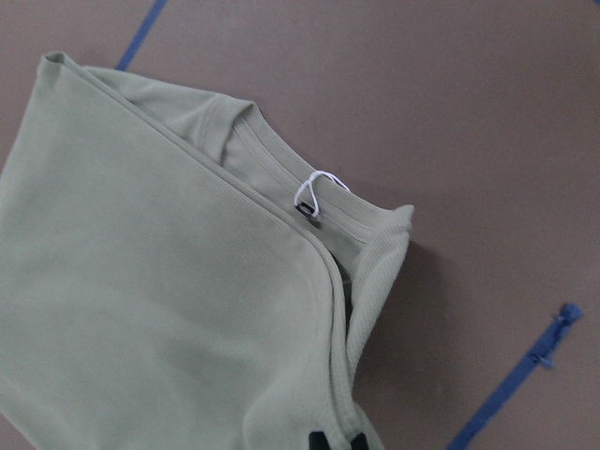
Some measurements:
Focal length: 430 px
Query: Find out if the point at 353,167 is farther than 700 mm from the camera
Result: nope
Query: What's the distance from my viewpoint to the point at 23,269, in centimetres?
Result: 40.1 cm
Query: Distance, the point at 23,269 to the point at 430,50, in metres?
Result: 0.398 m
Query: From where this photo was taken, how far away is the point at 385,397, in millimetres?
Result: 315 mm
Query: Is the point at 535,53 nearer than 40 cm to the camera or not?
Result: yep
